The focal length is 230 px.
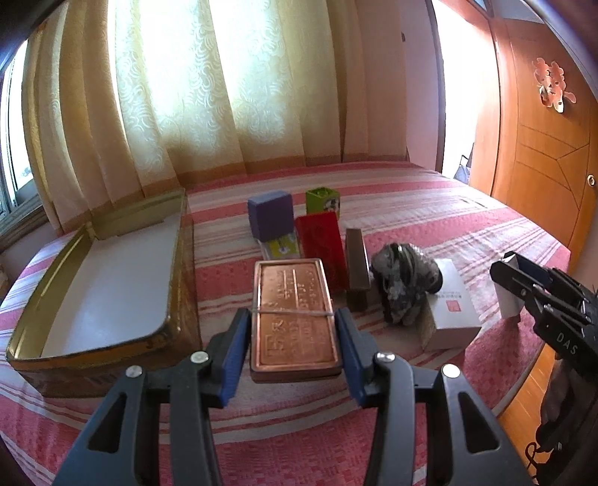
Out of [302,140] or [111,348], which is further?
[302,140]

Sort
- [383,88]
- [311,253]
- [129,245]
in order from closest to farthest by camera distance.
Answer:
1. [311,253]
2. [129,245]
3. [383,88]

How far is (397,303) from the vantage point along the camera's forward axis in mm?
141

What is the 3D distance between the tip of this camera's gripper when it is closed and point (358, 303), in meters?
0.06

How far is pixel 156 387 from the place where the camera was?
0.204 ft

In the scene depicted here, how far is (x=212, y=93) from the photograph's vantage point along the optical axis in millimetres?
369

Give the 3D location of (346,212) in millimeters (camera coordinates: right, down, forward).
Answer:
(78, -62, 319)

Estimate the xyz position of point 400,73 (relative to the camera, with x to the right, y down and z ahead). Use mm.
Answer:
(311, -528, 446)

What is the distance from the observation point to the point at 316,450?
0.09 m

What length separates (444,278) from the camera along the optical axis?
15.2 cm

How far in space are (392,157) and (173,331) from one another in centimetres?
73.5

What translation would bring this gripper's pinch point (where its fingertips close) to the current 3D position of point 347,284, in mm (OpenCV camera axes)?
(42, -12, 41)

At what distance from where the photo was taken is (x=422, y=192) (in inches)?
15.58

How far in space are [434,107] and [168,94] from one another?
2.928 ft

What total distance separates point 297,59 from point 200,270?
53.1 centimetres

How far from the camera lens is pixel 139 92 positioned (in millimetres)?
300

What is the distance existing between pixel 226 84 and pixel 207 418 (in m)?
0.57

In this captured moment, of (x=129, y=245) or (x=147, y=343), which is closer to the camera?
(x=147, y=343)

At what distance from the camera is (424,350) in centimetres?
13.0

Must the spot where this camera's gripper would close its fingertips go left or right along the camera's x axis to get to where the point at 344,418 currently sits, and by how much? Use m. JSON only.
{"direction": "right", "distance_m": 0.029}

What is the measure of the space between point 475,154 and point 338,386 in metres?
1.80

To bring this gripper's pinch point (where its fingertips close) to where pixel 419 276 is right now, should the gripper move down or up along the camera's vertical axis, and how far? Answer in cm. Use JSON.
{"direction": "up", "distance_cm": 2.1}

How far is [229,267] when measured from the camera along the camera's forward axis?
8.94 inches

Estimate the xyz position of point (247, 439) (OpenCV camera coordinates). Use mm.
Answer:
(-25, 101, 94)

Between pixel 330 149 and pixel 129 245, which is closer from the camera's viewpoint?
pixel 129 245

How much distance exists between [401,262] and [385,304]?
3.3 centimetres

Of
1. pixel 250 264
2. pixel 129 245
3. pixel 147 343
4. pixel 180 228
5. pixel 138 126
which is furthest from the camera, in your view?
pixel 138 126
